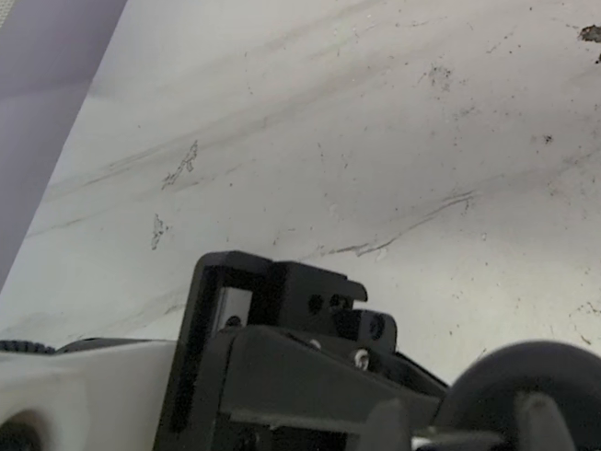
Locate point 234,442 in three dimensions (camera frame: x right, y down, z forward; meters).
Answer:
(-0.014, 0.050, 0.185)

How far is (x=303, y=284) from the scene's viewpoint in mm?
210

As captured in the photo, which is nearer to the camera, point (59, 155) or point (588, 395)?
point (588, 395)

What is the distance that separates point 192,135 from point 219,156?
43 millimetres

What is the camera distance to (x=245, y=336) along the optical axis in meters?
0.18

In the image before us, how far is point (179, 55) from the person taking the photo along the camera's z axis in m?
0.63

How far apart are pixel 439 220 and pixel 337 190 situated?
90 millimetres

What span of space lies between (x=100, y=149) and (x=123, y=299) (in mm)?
152

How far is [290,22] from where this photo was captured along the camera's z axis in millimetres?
548

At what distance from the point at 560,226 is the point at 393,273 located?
11.9cm

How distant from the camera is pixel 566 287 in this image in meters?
0.36

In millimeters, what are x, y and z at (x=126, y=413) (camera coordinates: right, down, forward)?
(-40, 41, 185)

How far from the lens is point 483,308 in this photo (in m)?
0.39

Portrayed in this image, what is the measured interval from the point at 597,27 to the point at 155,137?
1.347 feet

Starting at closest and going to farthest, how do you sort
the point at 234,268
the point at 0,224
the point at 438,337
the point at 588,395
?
the point at 588,395
the point at 234,268
the point at 438,337
the point at 0,224

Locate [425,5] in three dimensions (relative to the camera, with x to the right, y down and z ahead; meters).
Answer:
(0.096, -0.160, 0.461)

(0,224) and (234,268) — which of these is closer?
(234,268)

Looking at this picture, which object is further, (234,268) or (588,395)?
(234,268)

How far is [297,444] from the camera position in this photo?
199 millimetres

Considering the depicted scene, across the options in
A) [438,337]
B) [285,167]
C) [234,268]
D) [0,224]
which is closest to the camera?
[234,268]

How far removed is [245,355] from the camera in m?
0.18

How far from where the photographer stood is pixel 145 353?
18.9 cm

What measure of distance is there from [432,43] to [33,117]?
442 millimetres
